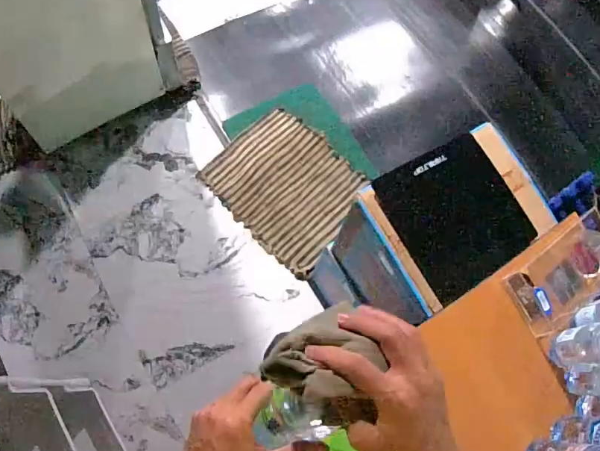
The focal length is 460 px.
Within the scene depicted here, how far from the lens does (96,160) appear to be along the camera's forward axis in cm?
158.2

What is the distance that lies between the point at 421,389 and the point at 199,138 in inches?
56.97

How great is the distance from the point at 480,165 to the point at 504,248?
0.18 meters

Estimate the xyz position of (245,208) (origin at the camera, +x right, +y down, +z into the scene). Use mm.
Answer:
(-185, -58, 1543)

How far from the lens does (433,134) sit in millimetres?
1755

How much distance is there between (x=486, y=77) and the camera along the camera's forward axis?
1892 mm

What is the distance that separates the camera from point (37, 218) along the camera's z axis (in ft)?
4.89

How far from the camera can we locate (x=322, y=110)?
1.73 m

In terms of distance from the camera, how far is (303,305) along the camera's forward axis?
1.46 meters

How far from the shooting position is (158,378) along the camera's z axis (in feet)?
4.44

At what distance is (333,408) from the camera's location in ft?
1.10

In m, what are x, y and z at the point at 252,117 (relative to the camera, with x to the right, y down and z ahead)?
(-0.182, -0.414, 1.713)

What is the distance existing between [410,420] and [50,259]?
151.5 centimetres

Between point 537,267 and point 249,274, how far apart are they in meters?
0.95

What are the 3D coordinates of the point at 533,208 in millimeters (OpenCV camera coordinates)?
(470, -35, 836)

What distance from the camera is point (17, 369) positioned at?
1.31m
